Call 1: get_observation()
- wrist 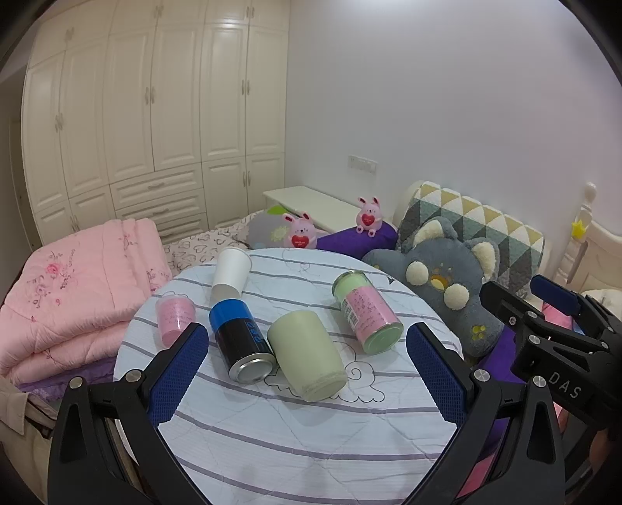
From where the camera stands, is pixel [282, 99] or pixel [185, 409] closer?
pixel [185, 409]
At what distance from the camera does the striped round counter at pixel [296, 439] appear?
21.4 cm
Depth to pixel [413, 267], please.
84.1 cm
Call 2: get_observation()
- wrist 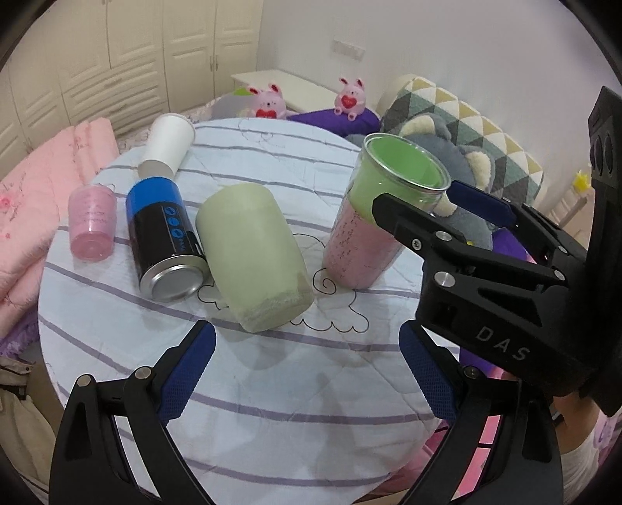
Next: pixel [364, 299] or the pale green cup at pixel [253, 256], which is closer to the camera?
the pale green cup at pixel [253, 256]
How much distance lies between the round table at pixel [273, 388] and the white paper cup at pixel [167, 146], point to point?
29.4 cm
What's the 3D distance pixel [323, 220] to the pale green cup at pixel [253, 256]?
13.0 cm
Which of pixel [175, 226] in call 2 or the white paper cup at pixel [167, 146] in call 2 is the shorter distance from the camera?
pixel [175, 226] in call 2
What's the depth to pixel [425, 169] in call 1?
109.3 cm
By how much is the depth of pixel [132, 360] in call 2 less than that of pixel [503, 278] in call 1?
52.4 cm
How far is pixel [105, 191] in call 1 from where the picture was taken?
130.4 cm
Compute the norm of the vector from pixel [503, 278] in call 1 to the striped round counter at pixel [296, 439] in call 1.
89.8 cm
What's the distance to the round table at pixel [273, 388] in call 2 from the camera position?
16.8 cm
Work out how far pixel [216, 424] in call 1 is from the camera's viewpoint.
22.0 cm
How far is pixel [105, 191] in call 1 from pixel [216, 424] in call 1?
191.6 cm
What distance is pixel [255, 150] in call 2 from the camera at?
33.2 cm
